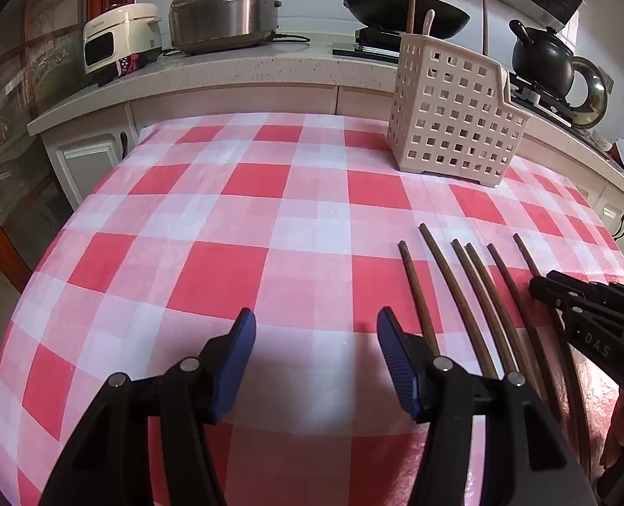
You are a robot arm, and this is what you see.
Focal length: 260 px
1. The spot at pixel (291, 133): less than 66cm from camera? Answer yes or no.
Yes
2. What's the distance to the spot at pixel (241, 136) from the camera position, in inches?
Roughly 12.0in.
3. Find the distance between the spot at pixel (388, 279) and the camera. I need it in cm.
That's 16.5cm.
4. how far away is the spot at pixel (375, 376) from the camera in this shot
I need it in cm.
Close to 12.2cm.
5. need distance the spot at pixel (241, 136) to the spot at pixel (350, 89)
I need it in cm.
They're about 17.1cm apart.
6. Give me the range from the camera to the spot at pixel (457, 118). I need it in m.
About 0.206m from the camera.
